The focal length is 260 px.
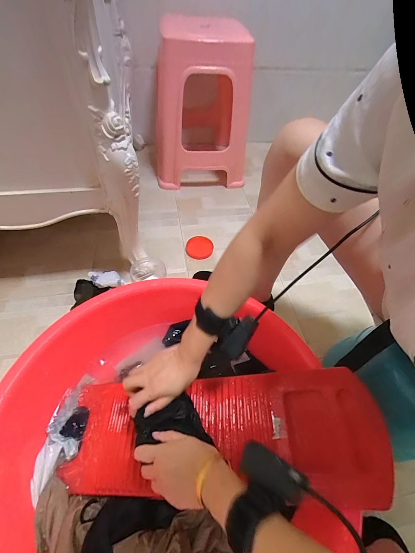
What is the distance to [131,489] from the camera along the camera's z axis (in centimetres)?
43.6

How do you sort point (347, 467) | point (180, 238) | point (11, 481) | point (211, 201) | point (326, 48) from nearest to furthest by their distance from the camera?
point (347, 467)
point (11, 481)
point (180, 238)
point (211, 201)
point (326, 48)

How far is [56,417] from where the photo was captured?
0.527 metres

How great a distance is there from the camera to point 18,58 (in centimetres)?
34.8

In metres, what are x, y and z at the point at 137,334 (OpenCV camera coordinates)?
(-0.176, 0.145, 0.648)

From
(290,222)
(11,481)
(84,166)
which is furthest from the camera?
(84,166)

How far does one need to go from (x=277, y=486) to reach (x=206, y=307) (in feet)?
0.740

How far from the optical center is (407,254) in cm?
26.9

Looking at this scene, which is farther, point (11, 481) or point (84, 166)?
point (84, 166)

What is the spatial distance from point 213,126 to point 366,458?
4.327ft

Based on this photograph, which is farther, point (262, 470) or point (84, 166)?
point (84, 166)

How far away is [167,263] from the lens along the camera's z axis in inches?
33.51

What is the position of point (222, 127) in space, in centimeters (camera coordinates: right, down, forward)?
(7.3, -73.5, 126.9)

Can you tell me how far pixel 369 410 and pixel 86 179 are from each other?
0.908m

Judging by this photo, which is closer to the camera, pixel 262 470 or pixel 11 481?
pixel 262 470

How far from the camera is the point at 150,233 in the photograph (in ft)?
3.097

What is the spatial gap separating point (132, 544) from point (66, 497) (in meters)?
0.141

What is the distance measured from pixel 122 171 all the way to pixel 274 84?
1.007 metres

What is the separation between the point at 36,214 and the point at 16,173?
8.06 inches

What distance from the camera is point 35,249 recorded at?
864 millimetres

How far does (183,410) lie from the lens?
0.411 m

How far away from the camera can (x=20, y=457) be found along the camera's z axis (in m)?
0.458

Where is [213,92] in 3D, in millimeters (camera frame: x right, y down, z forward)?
(25, -730, 1024)
